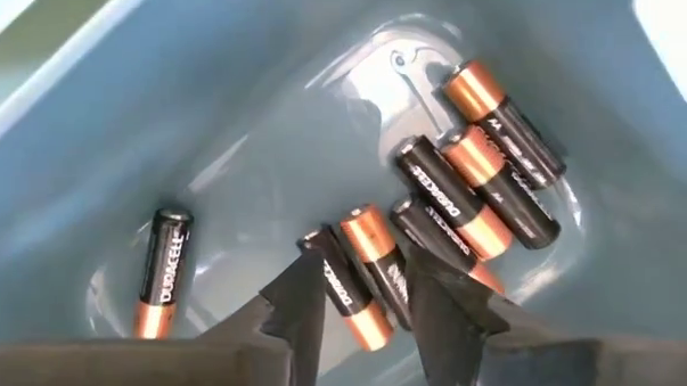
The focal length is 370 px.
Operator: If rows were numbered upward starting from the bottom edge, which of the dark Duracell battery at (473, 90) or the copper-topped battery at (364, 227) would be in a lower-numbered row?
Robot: the copper-topped battery
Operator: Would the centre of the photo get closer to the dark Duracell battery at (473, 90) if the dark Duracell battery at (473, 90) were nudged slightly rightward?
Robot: no
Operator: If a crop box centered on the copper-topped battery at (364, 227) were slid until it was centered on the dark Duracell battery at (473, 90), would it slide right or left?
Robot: right
